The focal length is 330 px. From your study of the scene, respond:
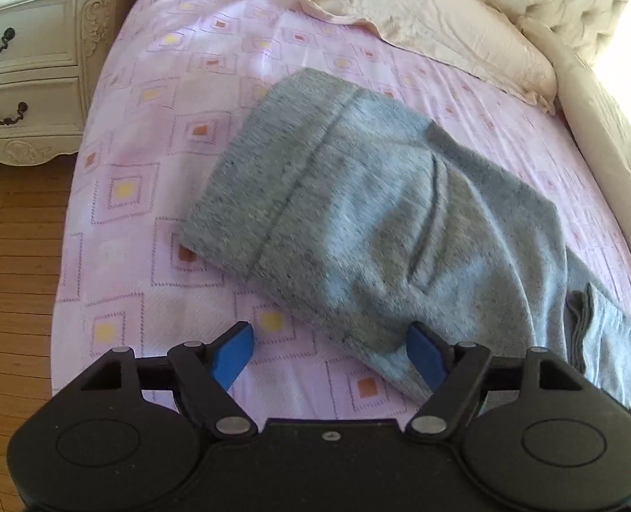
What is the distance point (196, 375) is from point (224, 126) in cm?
16.0

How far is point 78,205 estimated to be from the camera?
151mm

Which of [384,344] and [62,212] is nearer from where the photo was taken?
[384,344]

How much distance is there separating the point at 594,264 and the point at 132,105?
1.661 ft

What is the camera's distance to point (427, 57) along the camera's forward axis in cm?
39.7

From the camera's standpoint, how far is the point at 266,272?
0.464 feet

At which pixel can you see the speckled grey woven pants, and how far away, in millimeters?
(374, 210), 151 millimeters

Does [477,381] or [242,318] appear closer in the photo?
[477,381]

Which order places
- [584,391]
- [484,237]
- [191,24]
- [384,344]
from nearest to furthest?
[584,391] → [384,344] → [484,237] → [191,24]

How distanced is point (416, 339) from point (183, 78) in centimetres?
22.1

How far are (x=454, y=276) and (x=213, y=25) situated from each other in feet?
0.949

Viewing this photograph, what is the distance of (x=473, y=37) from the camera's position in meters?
0.419

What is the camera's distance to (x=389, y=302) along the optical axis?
14.0 centimetres

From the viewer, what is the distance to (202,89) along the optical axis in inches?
7.81

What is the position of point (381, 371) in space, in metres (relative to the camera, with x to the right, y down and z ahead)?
(0.029, 0.051, 0.140)

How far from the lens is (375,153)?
0.521 feet

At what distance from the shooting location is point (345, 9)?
1.093 ft

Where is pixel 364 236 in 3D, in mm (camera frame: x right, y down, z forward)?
(22, -9, 148)
